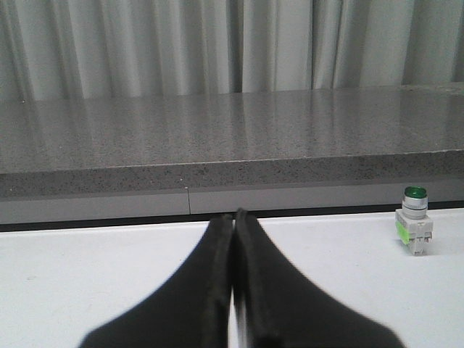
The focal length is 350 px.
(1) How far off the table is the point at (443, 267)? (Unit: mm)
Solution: 0 mm
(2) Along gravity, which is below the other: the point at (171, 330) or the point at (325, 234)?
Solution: The point at (325, 234)
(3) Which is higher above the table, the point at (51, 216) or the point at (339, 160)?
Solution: The point at (339, 160)
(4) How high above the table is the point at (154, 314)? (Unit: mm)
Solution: 223 mm
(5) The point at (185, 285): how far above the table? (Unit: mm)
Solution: 220 mm
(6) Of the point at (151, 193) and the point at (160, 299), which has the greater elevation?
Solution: The point at (160, 299)
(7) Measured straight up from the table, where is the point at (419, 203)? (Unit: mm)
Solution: 70 mm
